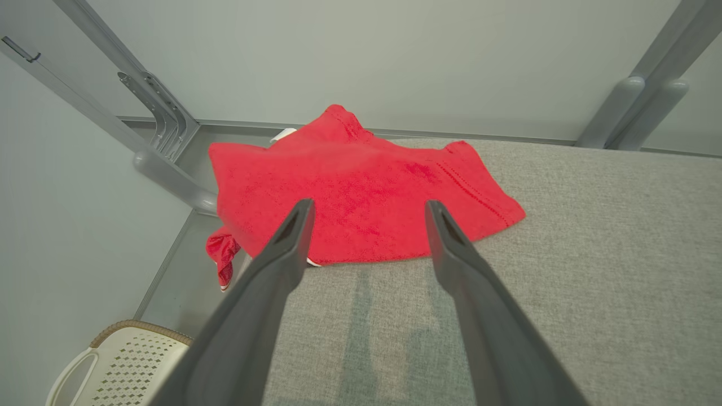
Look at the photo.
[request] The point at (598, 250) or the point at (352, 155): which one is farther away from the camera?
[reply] The point at (352, 155), it's more distant.
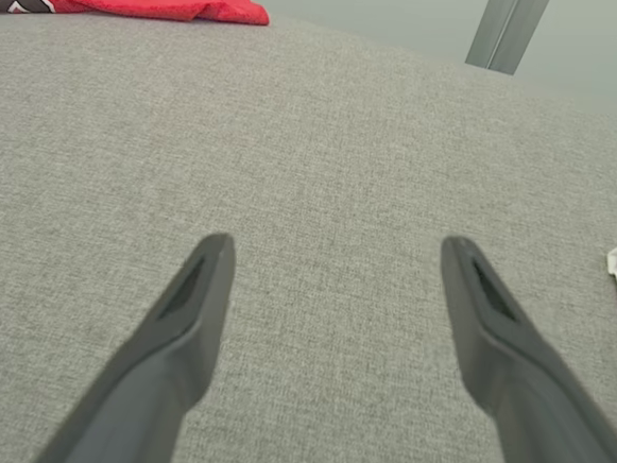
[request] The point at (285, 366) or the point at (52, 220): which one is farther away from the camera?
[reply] The point at (52, 220), it's more distant.
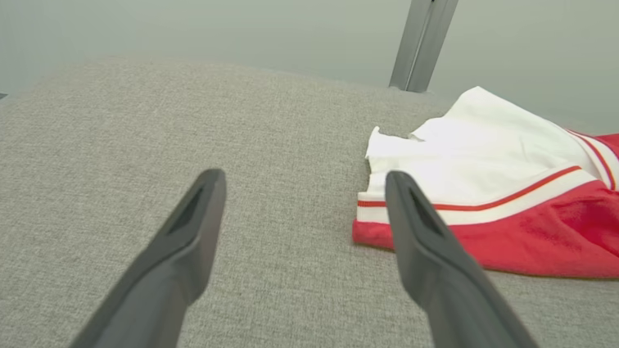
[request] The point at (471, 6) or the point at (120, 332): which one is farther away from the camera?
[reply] The point at (471, 6), it's more distant.
